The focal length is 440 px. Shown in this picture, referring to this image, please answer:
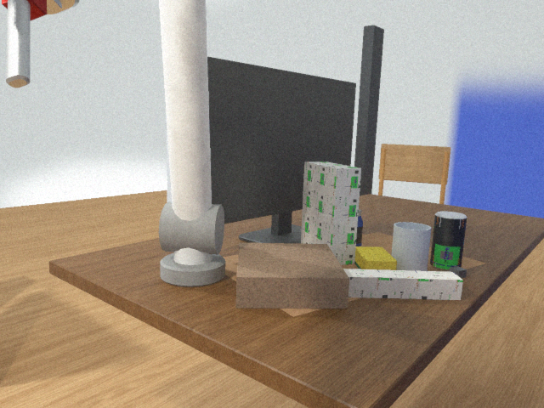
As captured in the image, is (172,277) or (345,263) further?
(345,263)

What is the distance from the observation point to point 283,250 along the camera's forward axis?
87.0cm

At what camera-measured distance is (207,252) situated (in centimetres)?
82.2

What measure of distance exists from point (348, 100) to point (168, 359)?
4.016 feet

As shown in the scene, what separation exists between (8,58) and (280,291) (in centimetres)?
51.4

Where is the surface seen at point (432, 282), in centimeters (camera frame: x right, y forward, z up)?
(28.7, 77.8, -14.1)

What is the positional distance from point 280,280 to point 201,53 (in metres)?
0.392

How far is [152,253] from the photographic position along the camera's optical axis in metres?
1.004

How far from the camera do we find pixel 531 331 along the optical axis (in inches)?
83.14

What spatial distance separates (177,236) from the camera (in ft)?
2.640

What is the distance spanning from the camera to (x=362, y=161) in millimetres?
2886

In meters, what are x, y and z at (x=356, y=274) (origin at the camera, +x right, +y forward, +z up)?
(0.153, 0.789, -0.127)

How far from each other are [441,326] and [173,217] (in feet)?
1.618

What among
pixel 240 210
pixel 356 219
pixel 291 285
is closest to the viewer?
pixel 291 285

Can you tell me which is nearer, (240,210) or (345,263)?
(345,263)

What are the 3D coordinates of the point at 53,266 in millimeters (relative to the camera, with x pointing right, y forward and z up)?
(-457, 922, -130)

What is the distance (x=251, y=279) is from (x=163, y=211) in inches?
8.82

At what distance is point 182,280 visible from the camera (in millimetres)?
802

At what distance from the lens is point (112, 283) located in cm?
81.5

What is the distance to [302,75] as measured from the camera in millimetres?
1123

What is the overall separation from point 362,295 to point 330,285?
9.3 centimetres

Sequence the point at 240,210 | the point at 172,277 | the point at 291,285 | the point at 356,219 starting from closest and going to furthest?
the point at 291,285, the point at 172,277, the point at 356,219, the point at 240,210
